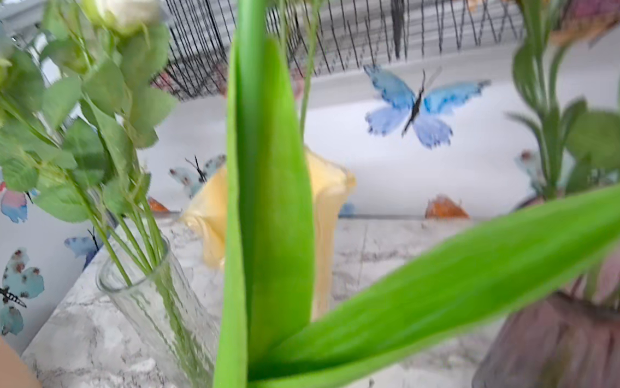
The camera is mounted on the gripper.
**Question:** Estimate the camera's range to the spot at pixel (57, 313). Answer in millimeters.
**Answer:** 549mm.

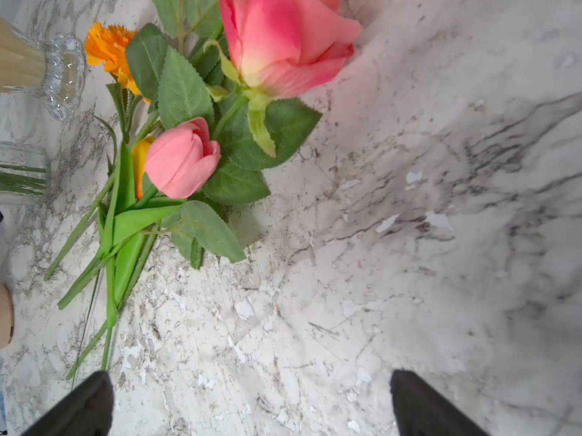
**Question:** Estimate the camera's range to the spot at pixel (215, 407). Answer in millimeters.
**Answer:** 201mm.

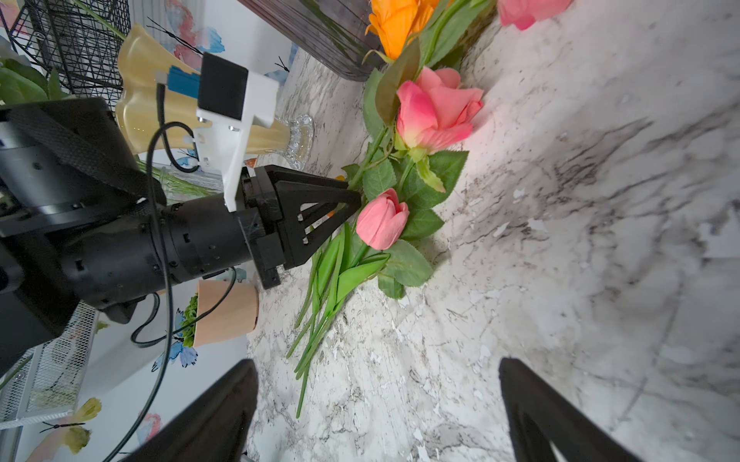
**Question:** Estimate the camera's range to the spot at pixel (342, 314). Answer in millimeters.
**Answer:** 306mm.

